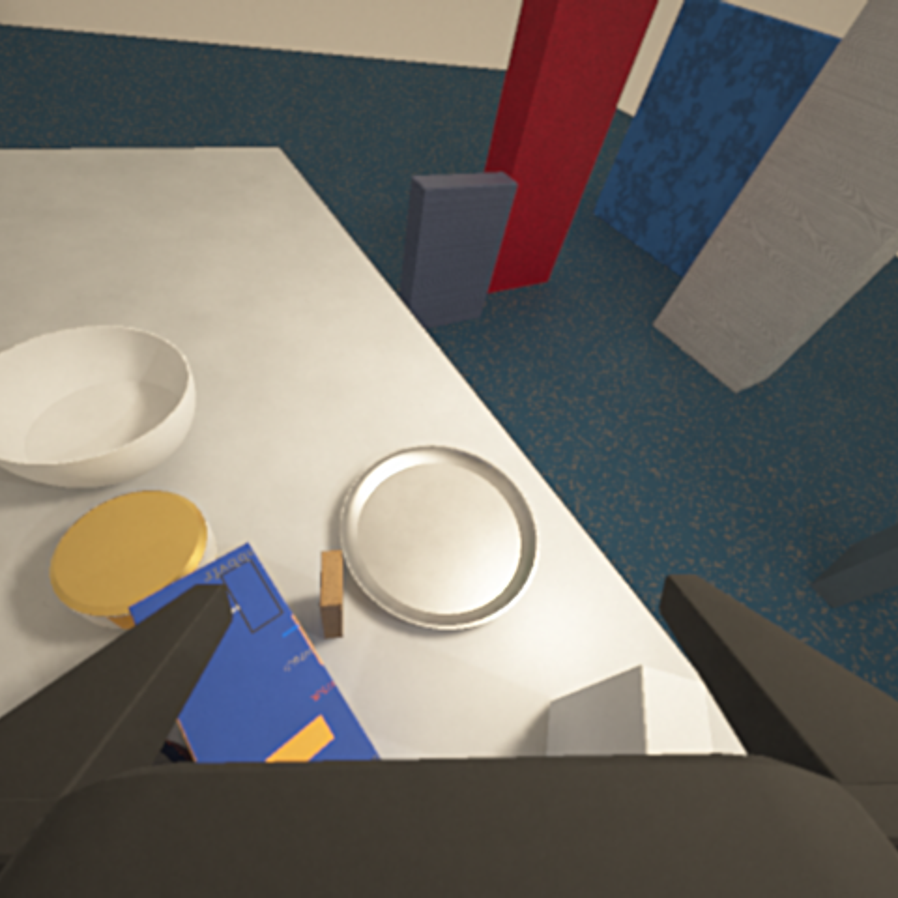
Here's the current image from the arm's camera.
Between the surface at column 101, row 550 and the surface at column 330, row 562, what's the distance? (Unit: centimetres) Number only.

14.5

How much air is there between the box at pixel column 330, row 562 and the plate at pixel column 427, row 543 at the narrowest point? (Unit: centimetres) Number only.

0.9

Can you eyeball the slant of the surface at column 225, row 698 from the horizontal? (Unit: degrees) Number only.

0

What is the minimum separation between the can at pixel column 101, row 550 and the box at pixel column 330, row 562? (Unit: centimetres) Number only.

7.8

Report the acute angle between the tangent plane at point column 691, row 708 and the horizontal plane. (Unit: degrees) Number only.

0

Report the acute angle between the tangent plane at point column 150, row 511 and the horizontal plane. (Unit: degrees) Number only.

0

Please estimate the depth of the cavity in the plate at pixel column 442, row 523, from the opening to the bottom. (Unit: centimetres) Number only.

1.0

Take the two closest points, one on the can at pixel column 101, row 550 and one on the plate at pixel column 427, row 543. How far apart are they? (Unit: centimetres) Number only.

8.5

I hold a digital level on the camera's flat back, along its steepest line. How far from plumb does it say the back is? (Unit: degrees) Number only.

51

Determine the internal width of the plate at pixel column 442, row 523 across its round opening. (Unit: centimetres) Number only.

15.7

